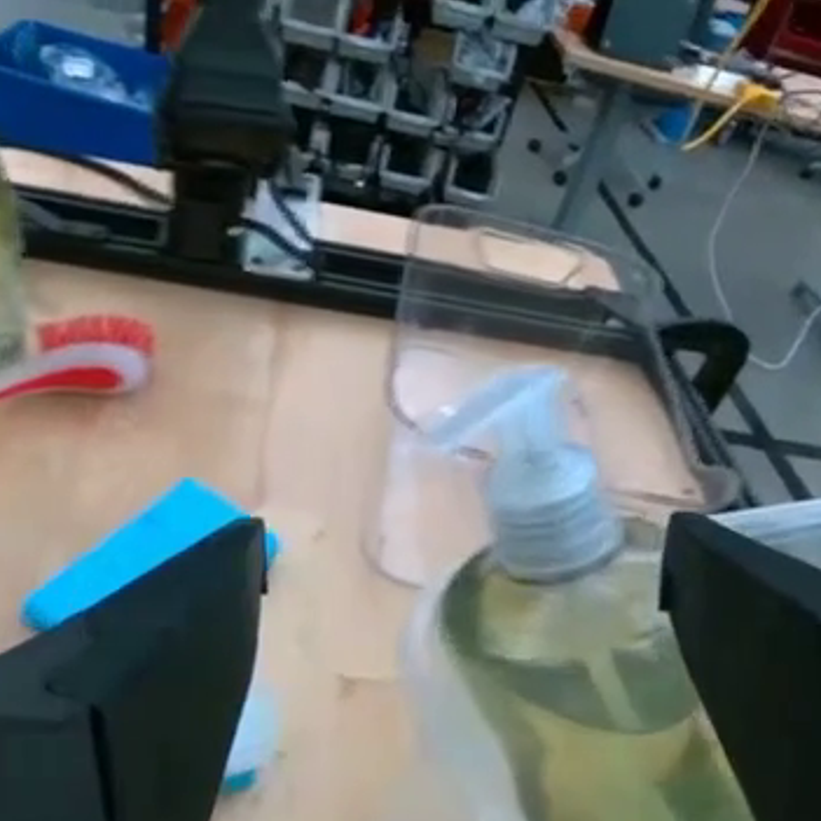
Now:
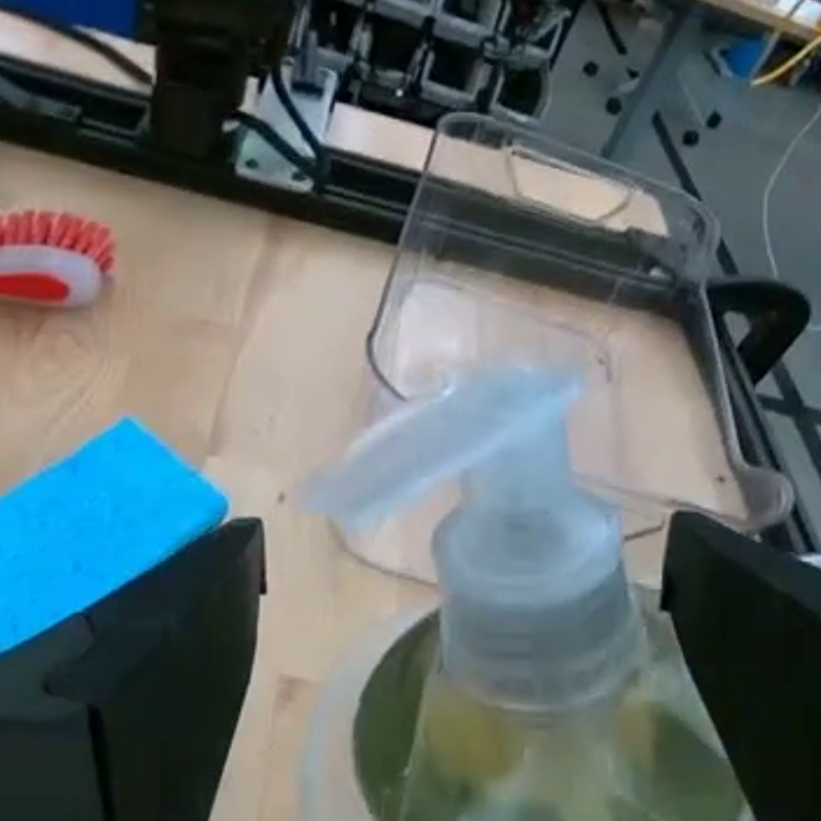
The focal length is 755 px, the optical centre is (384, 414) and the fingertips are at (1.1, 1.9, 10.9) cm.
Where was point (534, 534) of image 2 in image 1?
[542, 465]
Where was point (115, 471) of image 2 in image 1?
[184, 521]
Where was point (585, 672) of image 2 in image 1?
[583, 555]
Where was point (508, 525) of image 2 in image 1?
[526, 459]
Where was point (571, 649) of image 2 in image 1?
[573, 540]
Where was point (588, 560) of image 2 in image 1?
[576, 477]
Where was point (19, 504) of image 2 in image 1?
[109, 553]
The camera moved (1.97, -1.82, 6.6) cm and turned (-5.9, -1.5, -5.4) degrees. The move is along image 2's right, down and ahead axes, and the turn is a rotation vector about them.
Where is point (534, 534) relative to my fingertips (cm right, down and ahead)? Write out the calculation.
Same point in image 1: (542, 465)
Lens distortion: small
Corrected for the turn = (542, 465) rotated by (5.9, 1.5, 5.4) degrees = (560, 403)
Shift in y = 403 − 534 = -131 px
Pixels from centre = 403 − 414 = -11 px
Depth = (focal length × move down − pixels from centre × move ahead) ÷ shift = (755 × (-1.82) − (-11) × 6.6) ÷ (-131) = (-1374.1 − (-72.6)) ÷ (-131) = -1301.5 ÷ (-131) = 9.9 cm
Right of the camera = (x − centre x) × depth ÷ focal length = (534 − 384) × 9.9 ÷ 755 = 2.0 cm
Down from the camera = (y − centre y) × depth ÷ focal length = (534 − 414) × 9.9 ÷ 755 = 1.6 cm
Offset = (right, down, depth) − fingertips = (2.0, 1.6, 9.9) − (1.1, 1.9, 10.9) = (0.9, -0.3, -1.0) cm
Is that point where the fingertips would close? yes
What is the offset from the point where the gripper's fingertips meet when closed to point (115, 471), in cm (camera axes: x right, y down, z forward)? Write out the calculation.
Same point in image 1: (184, 521)
Lens distortion: small
Corrected for the turn = (184, 521) rotated by (5.9, 1.5, 5.4) degrees = (201, 424)
Shift in x = 201 − 115 = 86 px
Pixels from centre = 201 − 384 = -183 px
Depth = (focal length × move right − pixels from centre × move ahead) ÷ shift = (755 × 1.97 − (-183) × 6.6) ÷ 86 = (1487.35 − (-1207.8)) ÷ 86 = 2695.15 ÷ 86 = 31.3 cm
Right of the camera = (x − centre x) × depth ÷ focal length = (115 − 384) × 31.3 ÷ 755 = -11.2 cm
Down from the camera = (y − centre y) × depth ÷ focal length = (471 − 414) × 31.3 ÷ 755 = 2.4 cm
Offset = (right, down, depth) − fingertips = (-11.2, 2.4, 31.3) − (1.1, 1.9, 10.9) = (-12.3, 0.5, 20.4) cm
Is that point where the fingertips would close? no
